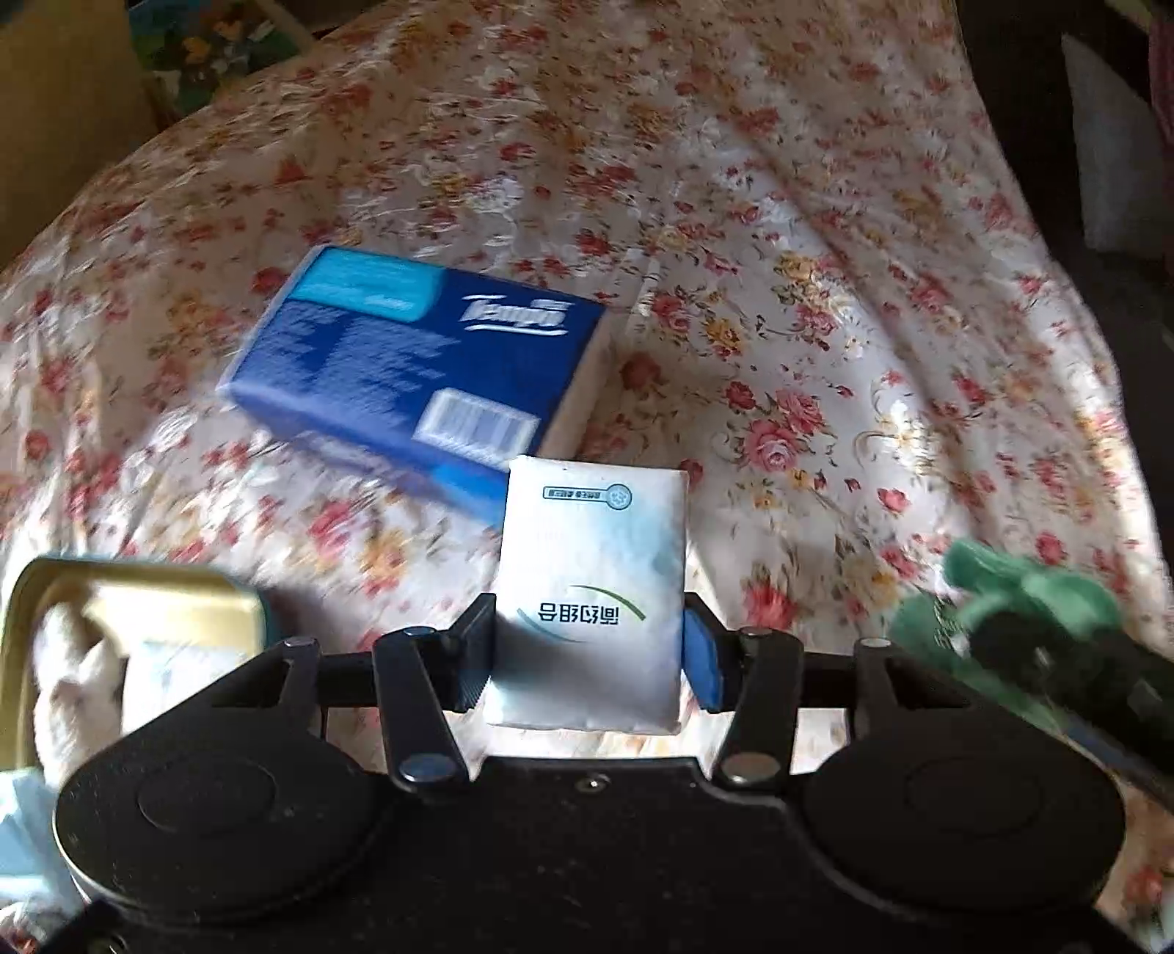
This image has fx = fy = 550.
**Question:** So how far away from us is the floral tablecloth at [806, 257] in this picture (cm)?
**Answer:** 30.9 cm

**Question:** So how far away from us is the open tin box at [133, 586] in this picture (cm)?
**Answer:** 20.8 cm

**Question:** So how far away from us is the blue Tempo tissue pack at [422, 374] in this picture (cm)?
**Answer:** 19.6 cm

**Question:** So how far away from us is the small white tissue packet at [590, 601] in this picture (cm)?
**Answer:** 13.4 cm

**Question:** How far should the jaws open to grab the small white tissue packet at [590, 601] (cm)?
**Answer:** 4.8 cm

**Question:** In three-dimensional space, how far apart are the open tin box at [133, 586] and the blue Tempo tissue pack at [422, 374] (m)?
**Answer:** 0.202 m

